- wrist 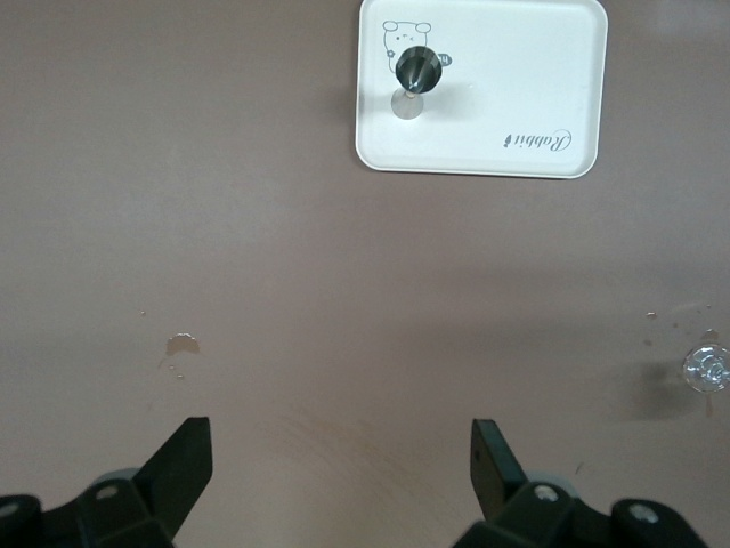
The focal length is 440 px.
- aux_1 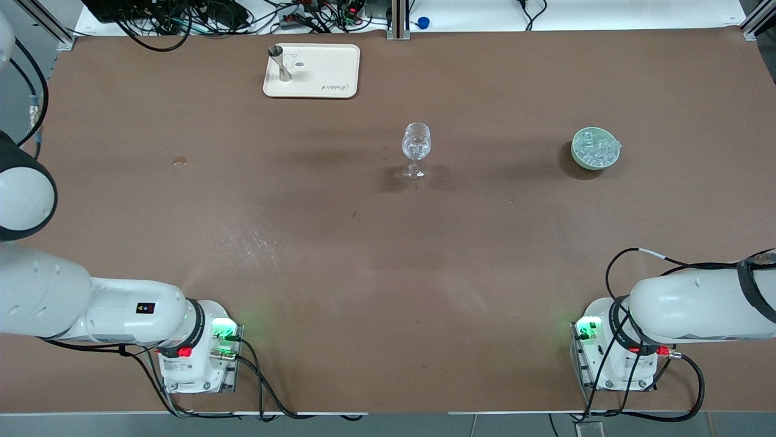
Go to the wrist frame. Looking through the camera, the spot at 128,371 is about 58.6 cm away.
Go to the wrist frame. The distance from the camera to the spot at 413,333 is 58.9 cm.
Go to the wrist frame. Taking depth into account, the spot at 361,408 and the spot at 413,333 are 12.4 cm apart.
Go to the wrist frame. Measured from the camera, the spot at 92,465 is 59.8 cm away.
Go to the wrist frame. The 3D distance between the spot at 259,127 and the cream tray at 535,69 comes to 35.6 cm.
